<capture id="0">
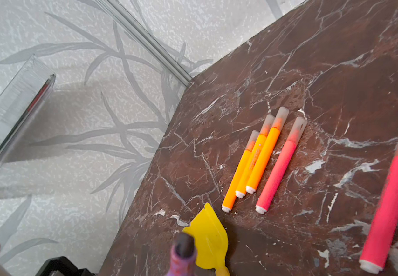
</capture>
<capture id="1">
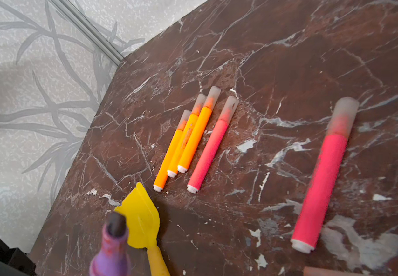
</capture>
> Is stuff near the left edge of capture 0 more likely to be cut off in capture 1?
Yes
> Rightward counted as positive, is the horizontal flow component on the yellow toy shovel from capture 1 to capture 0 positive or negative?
Positive
